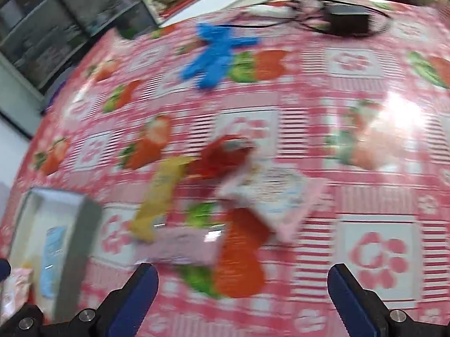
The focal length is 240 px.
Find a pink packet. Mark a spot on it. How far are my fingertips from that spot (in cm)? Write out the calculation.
Where the fingertips would meet: at (244, 265), depth ≈ 12.9 cm
Pink packet: at (180, 244), depth ≈ 19.1 cm
Ahead = object depth - fingertip depth = 19.1 - 12.9 = 6.2 cm
Right of the fingertips ≈ -5.2 cm
Down from the fingertips ≈ 0.0 cm
Total distance = sqrt(ahead^2 + right^2 + down^2) = sqrt(6.2^2 + (-5.2)^2 + 0.0^2) = 8.1 cm
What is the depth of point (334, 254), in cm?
16.7
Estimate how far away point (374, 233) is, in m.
0.16
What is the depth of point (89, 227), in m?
0.23
